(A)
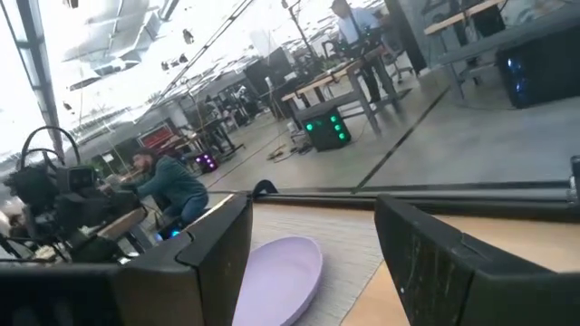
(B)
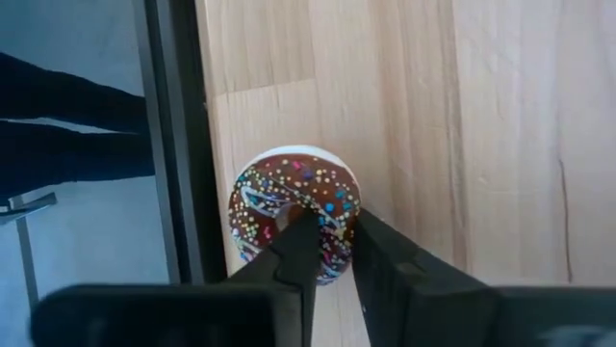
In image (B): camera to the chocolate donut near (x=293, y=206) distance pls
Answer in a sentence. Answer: The chocolate donut near (x=293, y=206) lies at roughly 10 cm from the camera.
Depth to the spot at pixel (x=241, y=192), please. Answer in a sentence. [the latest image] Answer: The distance from the camera to the spot at pixel (x=241, y=192) is 10 cm.
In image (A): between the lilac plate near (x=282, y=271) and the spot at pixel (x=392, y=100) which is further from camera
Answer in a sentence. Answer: From the camera's viewpoint, the farther of the lilac plate near (x=282, y=271) and the spot at pixel (x=392, y=100) is the spot at pixel (x=392, y=100).
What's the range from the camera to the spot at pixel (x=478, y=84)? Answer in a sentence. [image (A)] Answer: Seen from the camera, the spot at pixel (x=478, y=84) lies at a depth of 336 cm.
